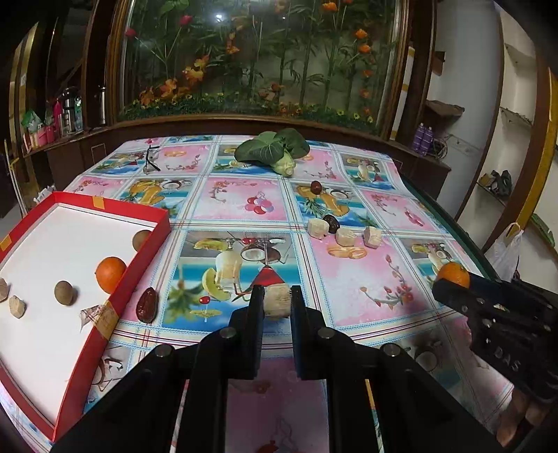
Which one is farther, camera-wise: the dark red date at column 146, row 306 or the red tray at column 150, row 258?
The red tray.
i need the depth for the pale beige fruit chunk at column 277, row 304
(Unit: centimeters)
12.2 cm.
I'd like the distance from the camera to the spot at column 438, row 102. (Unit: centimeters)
99.1 cm.
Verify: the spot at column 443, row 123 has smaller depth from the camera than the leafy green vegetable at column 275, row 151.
No.
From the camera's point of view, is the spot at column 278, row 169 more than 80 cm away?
No.
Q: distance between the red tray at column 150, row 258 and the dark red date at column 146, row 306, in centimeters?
6.2 cm.
